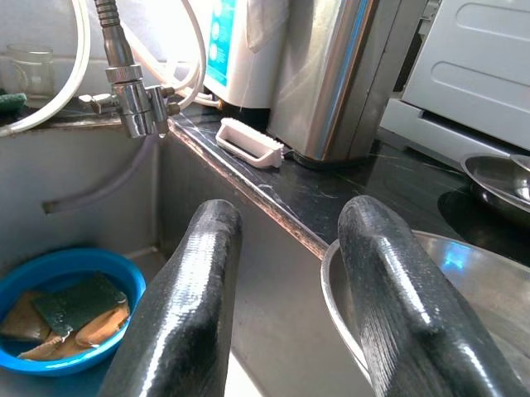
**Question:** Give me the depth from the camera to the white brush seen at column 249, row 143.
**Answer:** About 0.346 m

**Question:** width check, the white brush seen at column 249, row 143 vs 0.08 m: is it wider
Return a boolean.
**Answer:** False

